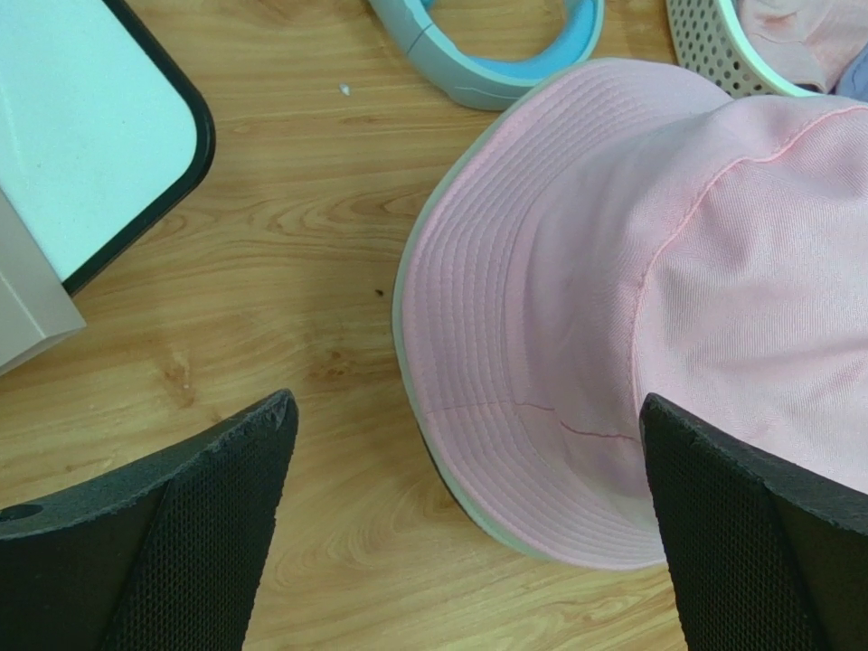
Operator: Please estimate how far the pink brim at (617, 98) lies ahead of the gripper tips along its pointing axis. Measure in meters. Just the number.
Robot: 0.137
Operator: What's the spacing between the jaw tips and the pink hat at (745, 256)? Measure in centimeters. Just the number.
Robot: 9.0
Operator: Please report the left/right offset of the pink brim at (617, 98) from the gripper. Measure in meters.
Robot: 0.057 right
